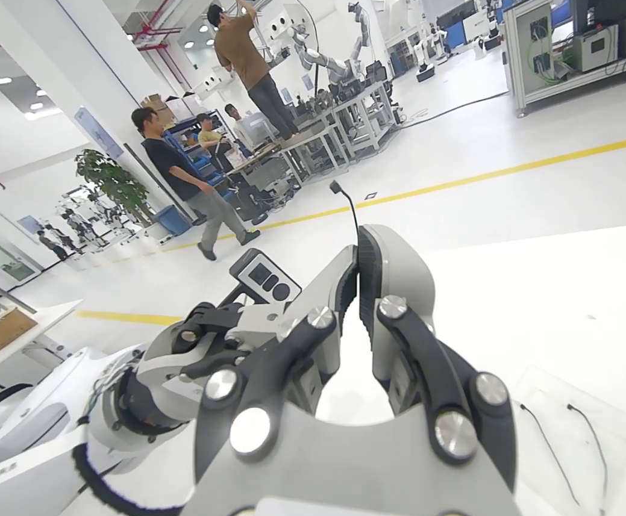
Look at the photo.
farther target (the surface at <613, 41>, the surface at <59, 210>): the surface at <59, 210>
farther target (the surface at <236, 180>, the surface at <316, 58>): the surface at <236, 180>
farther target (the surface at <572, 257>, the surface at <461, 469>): the surface at <572, 257>
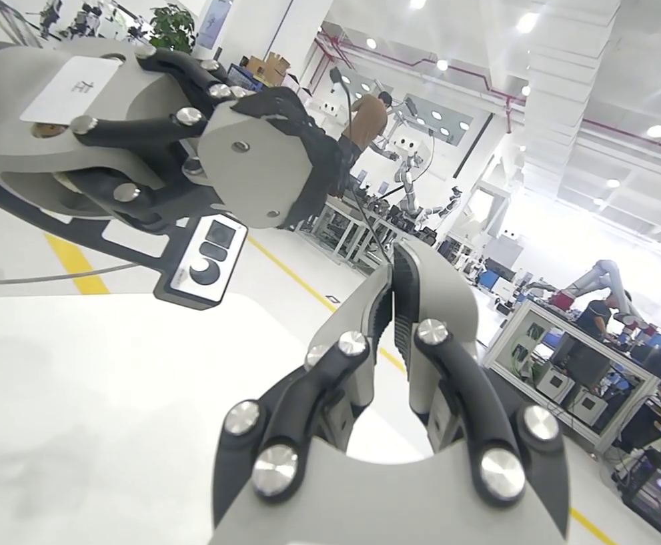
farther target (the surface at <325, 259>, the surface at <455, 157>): the surface at <455, 157>
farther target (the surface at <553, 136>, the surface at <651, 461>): the surface at <553, 136>
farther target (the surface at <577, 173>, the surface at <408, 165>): the surface at <577, 173>
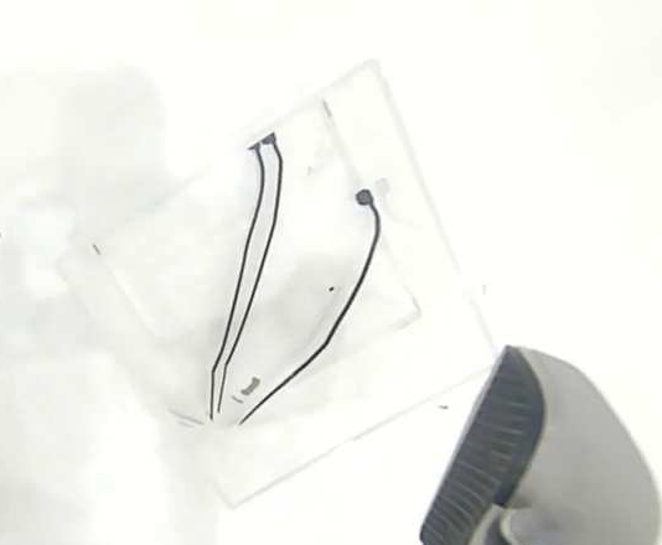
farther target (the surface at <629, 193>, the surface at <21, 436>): the surface at <629, 193>
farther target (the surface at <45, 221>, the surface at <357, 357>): the surface at <357, 357>
